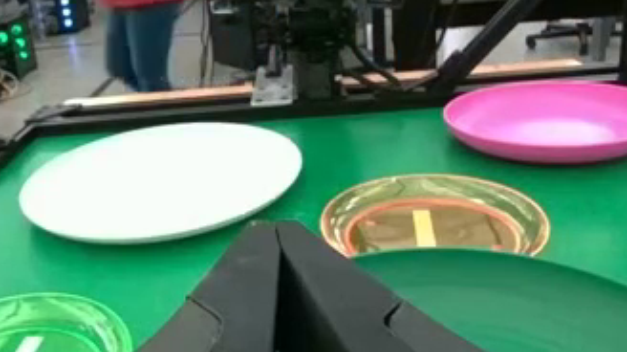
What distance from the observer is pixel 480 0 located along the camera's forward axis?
1.102 m

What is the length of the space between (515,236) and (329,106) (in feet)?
1.093

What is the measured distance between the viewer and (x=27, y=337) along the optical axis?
0.376 m

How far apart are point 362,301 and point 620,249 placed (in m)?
0.412

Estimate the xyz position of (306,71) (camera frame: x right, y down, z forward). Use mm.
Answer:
(-11, -126, 752)

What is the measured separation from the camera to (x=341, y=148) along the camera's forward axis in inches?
25.39

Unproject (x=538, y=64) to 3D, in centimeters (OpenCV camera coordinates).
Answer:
(28.4, -14.6, 84.5)

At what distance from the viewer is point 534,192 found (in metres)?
0.529

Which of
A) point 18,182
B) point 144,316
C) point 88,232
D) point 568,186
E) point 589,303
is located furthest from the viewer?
point 18,182

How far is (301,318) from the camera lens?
0.289ft

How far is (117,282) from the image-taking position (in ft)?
1.423

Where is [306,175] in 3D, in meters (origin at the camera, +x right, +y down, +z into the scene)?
(-0.009, -0.001, 0.588)

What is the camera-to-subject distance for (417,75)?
829 mm

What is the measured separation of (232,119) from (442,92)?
25.0 centimetres

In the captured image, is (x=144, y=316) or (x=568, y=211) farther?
(x=568, y=211)

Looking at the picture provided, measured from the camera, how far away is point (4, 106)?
11.867 ft

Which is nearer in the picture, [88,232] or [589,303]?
[589,303]

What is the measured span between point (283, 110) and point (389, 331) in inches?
26.99

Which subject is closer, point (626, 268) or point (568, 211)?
point (626, 268)

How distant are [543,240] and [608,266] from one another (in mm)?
40

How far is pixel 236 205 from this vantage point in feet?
1.716

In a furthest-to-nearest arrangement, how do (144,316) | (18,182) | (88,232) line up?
(18,182) → (88,232) → (144,316)

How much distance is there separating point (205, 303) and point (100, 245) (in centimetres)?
44.3
